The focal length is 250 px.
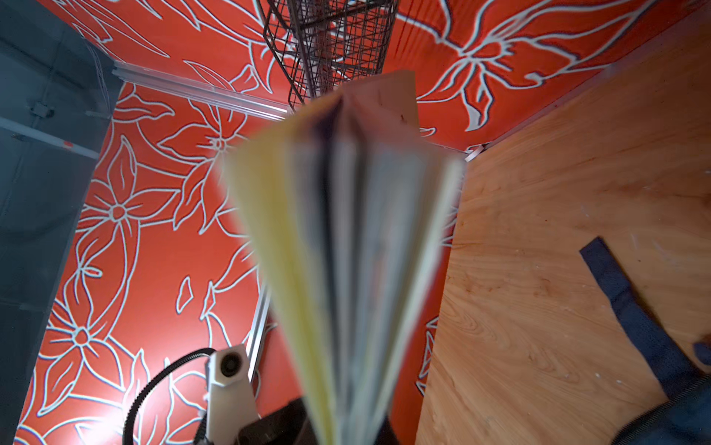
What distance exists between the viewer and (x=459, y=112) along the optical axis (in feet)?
1.631

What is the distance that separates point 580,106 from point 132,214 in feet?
3.038

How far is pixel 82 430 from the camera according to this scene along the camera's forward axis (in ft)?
1.975

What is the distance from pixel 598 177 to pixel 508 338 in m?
0.228

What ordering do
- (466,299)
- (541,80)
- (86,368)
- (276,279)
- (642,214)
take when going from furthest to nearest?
(86,368)
(466,299)
(541,80)
(642,214)
(276,279)

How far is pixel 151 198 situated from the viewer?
0.649 meters

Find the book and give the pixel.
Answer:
[346, 250]

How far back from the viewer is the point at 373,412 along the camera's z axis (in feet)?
0.205

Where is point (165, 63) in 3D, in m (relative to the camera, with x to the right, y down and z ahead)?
(-0.428, -0.335, 0.586)

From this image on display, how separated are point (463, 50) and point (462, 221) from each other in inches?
13.36

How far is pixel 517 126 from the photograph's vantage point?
46.3 cm

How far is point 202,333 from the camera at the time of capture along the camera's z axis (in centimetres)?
62.8

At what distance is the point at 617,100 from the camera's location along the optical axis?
0.280 meters

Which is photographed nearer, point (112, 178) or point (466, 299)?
point (466, 299)

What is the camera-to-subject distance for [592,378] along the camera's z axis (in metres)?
0.243

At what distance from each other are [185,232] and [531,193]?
2.468 ft

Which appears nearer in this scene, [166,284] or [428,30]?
[428,30]

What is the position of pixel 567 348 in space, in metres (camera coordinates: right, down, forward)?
(0.242, 0.137, 0.274)
